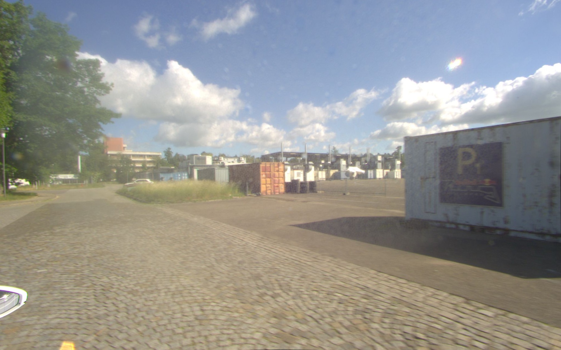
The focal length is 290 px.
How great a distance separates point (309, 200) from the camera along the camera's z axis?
17527 millimetres

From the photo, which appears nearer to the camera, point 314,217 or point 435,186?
point 435,186

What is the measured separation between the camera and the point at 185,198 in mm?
19169

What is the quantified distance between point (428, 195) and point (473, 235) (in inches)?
65.6

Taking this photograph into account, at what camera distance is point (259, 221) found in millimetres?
9699

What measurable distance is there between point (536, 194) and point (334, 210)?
688cm

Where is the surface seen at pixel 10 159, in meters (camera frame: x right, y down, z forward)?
(-25.93, -1.91, 27.52)

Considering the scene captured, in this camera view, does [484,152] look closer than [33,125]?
Yes

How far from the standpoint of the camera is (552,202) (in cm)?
605

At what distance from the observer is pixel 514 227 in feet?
21.8

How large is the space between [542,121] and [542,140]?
40 cm

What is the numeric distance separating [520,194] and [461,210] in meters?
1.34

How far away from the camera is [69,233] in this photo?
7.82 m

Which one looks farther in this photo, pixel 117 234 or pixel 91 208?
pixel 91 208

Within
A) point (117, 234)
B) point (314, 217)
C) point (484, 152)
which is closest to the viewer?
point (484, 152)

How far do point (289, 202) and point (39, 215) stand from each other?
1136 centimetres

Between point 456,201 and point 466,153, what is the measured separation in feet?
4.08

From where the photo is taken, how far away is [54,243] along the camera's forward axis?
21.8ft

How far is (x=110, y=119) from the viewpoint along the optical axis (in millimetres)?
27929

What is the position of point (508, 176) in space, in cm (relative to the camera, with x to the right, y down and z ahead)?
(532, -10, 670)

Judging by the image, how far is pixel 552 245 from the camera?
19.1ft

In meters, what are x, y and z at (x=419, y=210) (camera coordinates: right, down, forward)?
(4.12, 0.85, 8.51)

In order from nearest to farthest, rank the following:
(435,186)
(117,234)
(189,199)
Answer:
(117,234), (435,186), (189,199)
